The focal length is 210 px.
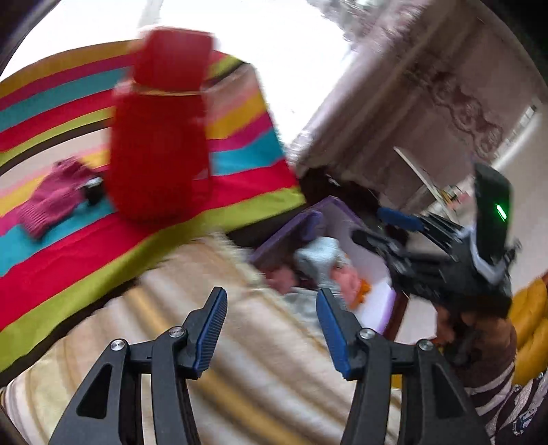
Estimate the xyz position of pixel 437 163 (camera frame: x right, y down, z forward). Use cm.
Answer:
(130.3, -55.7, 121.1)

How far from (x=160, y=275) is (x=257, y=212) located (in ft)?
0.661

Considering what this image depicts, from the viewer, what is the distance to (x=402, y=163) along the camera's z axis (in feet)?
4.705

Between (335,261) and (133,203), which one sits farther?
(335,261)

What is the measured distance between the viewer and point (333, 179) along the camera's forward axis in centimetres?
185.7

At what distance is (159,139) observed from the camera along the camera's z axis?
165 millimetres

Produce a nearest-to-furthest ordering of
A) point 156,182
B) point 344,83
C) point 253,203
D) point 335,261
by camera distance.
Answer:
point 156,182 < point 253,203 < point 335,261 < point 344,83

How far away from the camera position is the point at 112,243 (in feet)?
0.655

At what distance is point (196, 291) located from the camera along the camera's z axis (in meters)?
0.150

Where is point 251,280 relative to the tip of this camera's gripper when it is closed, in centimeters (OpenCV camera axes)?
(-1.8, 0.8, 6.3)

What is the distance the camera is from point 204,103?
170 mm

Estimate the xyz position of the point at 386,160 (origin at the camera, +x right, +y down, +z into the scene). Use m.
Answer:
(0.957, -0.614, 1.502)

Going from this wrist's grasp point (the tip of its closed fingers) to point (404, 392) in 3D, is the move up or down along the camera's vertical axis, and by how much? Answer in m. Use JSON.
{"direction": "down", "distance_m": 0.027}

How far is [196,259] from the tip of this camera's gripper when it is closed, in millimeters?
86

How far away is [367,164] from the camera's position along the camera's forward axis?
5.244ft

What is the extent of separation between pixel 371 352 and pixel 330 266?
1.039ft

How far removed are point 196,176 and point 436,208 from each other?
180.9 cm

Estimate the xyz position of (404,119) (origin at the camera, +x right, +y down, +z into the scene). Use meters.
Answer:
(1.026, -0.883, 1.216)

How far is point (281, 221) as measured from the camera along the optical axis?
34.9 centimetres

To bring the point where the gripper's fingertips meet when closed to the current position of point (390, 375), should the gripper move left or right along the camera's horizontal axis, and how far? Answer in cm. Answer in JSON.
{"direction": "right", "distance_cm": 3.9}

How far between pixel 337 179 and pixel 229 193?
66.29 inches

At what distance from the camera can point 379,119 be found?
51.58 inches

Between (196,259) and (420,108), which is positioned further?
(420,108)

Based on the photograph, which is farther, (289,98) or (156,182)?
(289,98)

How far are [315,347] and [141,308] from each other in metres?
0.137

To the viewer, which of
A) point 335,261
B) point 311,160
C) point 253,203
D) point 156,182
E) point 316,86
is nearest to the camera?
point 156,182

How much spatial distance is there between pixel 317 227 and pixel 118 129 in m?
0.366
